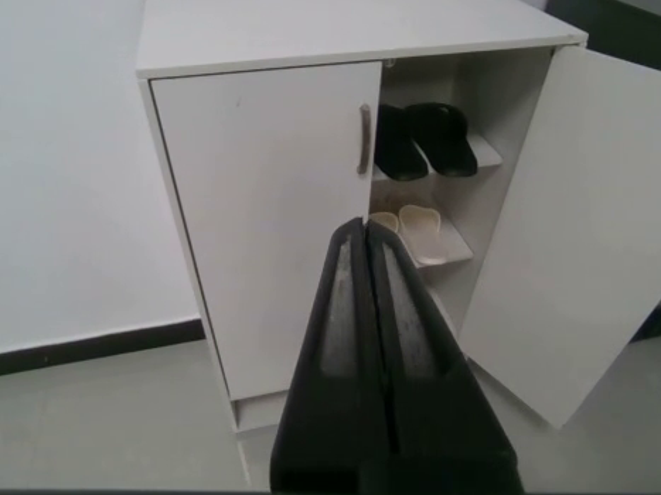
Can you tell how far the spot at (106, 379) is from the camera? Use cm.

104.1

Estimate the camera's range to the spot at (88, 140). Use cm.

74.8

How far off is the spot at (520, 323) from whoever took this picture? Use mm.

791

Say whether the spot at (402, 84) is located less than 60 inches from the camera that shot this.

yep

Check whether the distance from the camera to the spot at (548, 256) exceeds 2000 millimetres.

nope

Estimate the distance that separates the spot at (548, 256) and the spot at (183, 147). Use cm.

54.0

